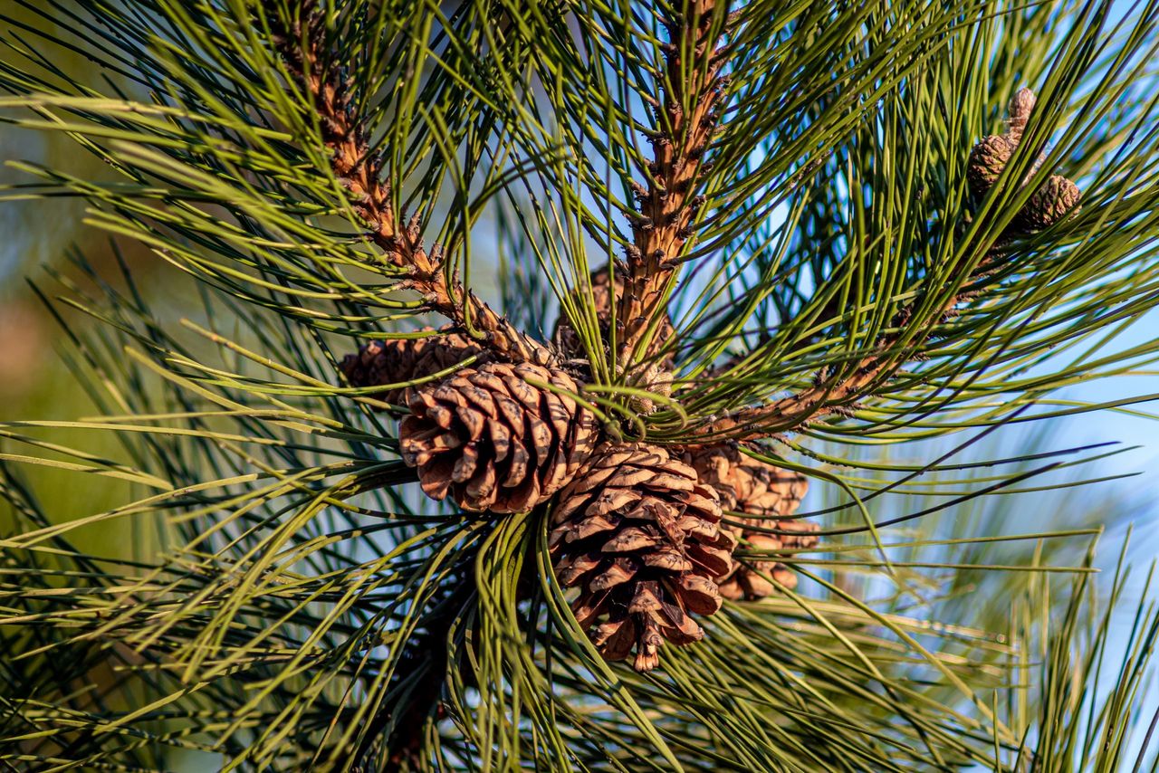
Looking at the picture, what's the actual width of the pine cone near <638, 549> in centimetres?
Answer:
5.2 cm
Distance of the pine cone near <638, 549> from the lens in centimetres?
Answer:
40.1 cm
